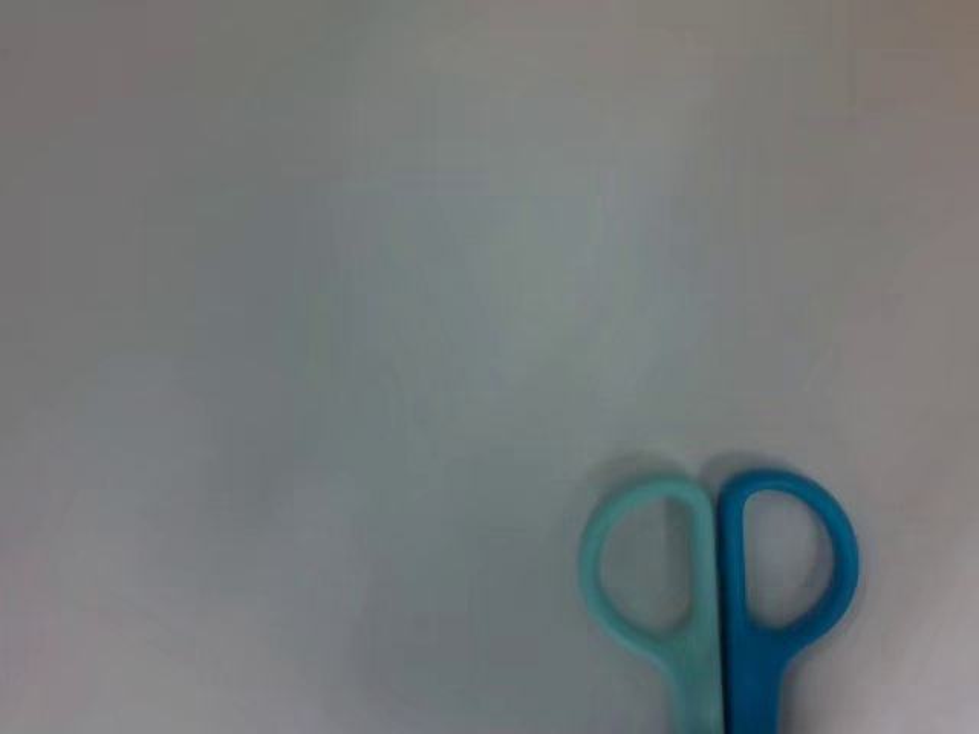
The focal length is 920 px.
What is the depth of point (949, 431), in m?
0.182
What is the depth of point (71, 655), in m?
0.188
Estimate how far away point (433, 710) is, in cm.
18.5
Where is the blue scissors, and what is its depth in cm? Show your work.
Position in the image: (722, 661)
Edge pixels: (586, 601), (849, 601)
Size in pixels = 849 - 586 = 263 px
True size ≈ 5.1 cm
Depth = focal length × true size / size in pixels = 920 × 5.1 / 263 = 17.8 cm
